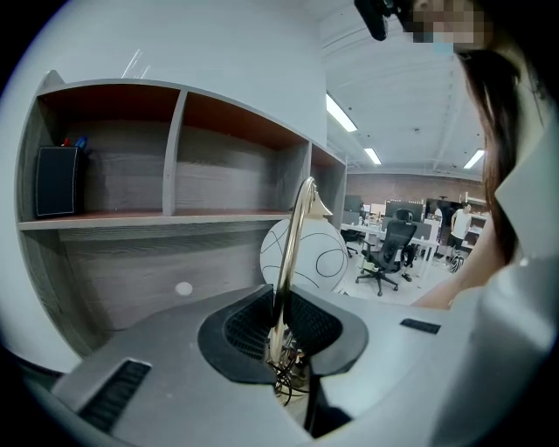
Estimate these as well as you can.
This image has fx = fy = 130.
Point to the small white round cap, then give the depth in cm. (x=182, y=287), 29.3 cm
